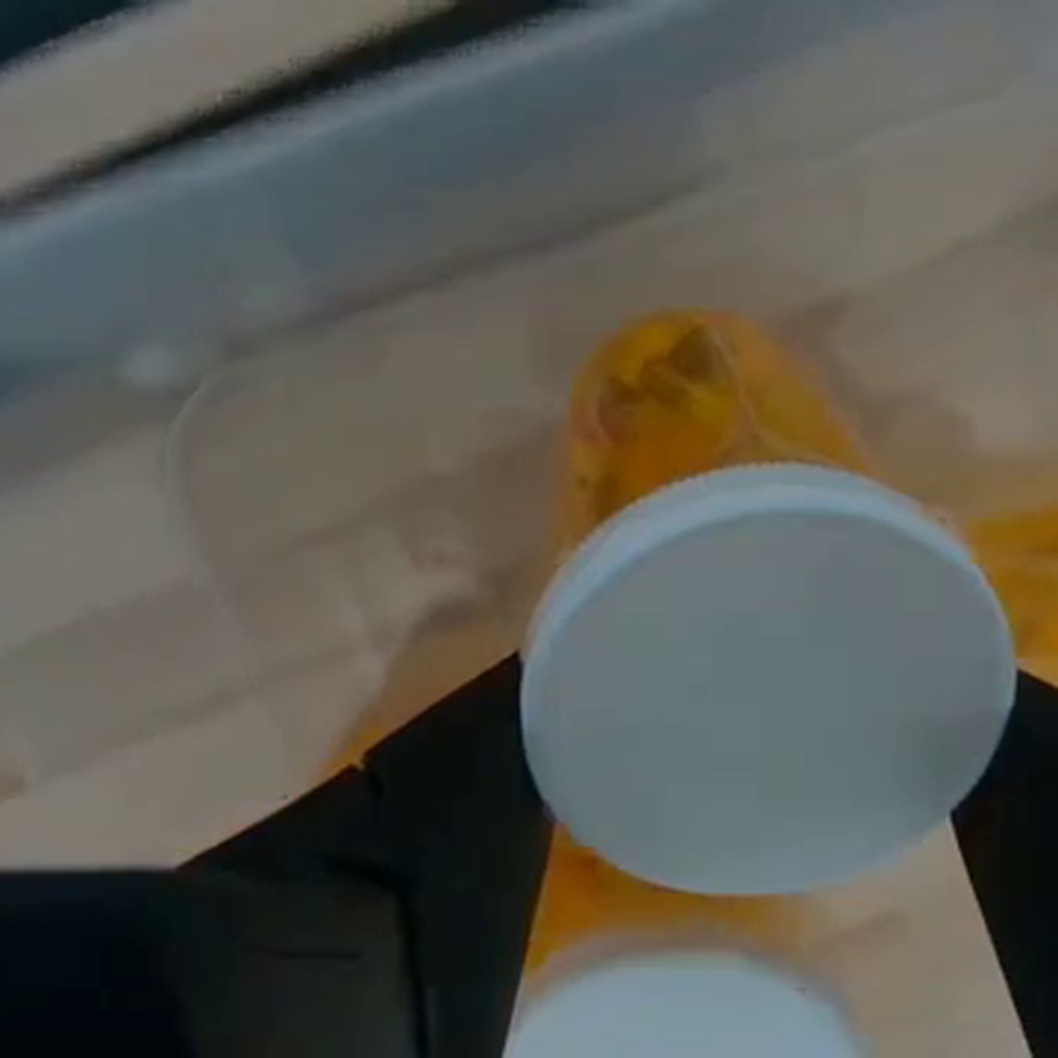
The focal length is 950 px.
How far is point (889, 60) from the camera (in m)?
0.147
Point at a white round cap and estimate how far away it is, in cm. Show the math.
Pixel: (771, 674)
Edges: (524, 678), (1012, 678)
Size in the image = 1012 - 524 = 488 px
Actual size ≈ 4.2 cm
Distance = focal length · actual size / size in the image = 950 · 4.2 / 488 = 8.2 cm
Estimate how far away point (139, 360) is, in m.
0.151
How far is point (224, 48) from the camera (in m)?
0.140
